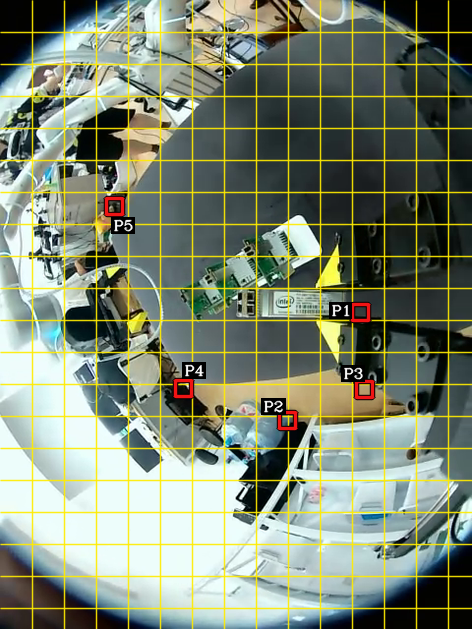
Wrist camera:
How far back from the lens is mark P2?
approx. 1.58 m
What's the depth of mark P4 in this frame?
approx. 2.47 m
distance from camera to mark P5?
approx. 1.48 m
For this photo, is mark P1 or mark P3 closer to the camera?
mark P1
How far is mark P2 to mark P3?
approx. 0.75 m
